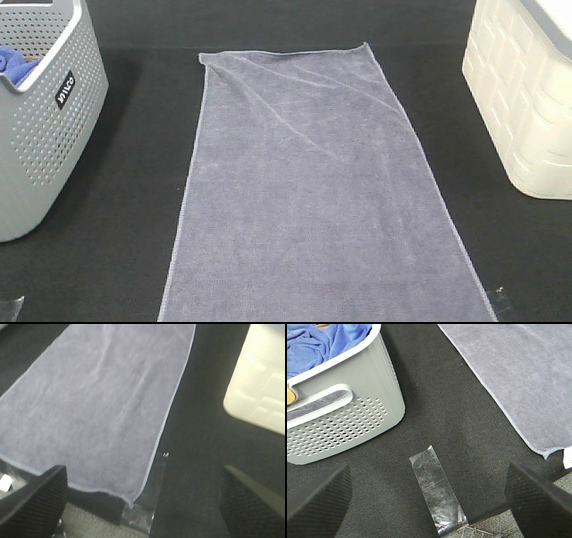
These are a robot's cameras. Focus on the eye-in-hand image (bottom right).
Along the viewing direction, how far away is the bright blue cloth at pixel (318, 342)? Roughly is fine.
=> Roughly 46 centimeters.
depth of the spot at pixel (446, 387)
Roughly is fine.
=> Around 44 centimeters.
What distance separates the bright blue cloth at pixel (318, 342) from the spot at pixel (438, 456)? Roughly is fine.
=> Best guess: 34 centimeters.
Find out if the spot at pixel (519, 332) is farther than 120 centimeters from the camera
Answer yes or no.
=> no
